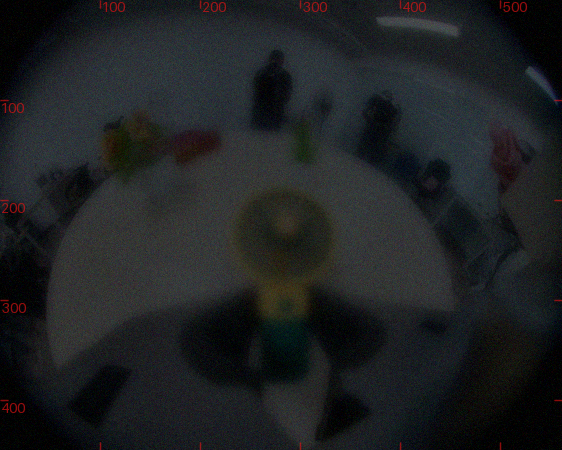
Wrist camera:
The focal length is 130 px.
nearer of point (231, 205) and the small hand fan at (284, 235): the small hand fan at (284, 235)
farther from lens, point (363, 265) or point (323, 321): point (363, 265)
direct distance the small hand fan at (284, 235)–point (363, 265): 5.3 inches
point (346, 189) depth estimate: 11.3 inches
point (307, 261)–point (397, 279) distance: 6.5 inches
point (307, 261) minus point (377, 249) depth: -3.4 inches
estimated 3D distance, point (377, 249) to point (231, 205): 9.5 inches
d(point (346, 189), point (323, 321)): 11.2 inches
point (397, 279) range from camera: 5.8 inches
